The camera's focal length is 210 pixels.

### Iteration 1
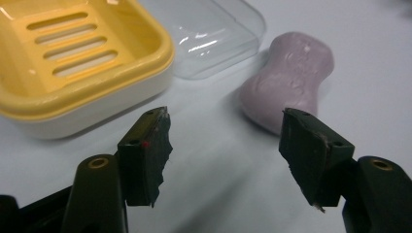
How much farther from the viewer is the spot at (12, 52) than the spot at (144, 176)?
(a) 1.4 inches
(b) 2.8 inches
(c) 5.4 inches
b

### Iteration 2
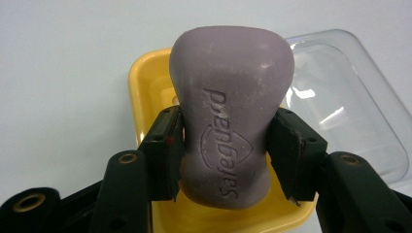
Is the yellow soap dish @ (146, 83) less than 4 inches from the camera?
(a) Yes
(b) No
b
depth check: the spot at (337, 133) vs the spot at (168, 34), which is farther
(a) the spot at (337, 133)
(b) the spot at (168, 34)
b
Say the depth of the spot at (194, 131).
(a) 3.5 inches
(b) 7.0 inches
a
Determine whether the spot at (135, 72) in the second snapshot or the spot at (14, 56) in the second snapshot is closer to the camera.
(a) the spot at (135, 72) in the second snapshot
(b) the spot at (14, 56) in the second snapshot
a
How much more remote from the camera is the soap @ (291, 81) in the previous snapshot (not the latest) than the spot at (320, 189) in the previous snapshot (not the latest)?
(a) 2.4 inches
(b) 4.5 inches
a
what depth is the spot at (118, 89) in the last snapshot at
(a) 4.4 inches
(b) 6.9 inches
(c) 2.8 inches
b
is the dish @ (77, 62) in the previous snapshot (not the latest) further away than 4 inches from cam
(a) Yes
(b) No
a
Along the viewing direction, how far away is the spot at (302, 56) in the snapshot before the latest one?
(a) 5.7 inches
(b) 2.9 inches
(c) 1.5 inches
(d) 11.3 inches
a
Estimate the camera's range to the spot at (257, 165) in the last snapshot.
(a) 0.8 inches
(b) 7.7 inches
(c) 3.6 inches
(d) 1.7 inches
c
